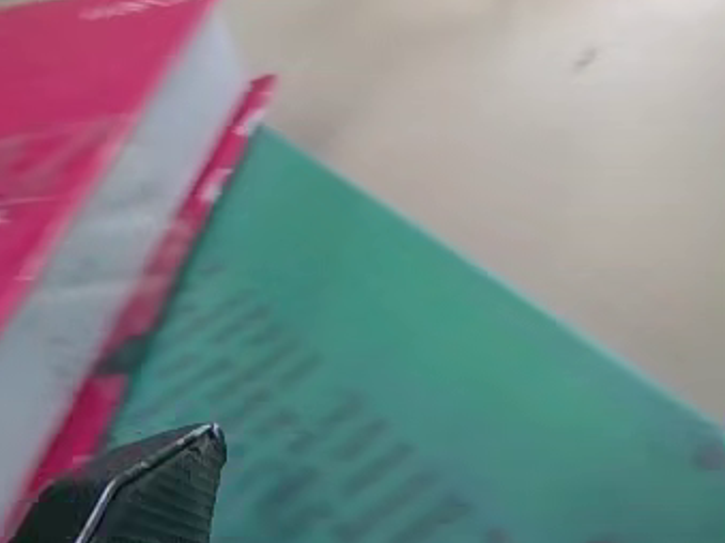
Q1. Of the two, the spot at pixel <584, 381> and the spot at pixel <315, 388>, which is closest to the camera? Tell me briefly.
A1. That would be the spot at pixel <584, 381>.

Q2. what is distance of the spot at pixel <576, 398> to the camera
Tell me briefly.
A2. The depth is 11.8 centimetres.

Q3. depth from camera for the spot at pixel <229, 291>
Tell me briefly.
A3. Somewhere near 17.8 centimetres.

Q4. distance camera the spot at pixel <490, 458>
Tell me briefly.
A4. The camera is 11.6 centimetres from the spot at pixel <490, 458>.

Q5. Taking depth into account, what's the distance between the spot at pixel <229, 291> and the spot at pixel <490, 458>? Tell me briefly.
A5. Close to 8.0 centimetres.

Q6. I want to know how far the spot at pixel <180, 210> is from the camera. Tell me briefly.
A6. That's 20.0 centimetres.

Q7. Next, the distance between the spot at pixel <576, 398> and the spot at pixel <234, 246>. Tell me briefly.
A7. Looks like 9.7 centimetres.

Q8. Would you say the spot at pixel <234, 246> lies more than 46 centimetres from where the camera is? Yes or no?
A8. No.

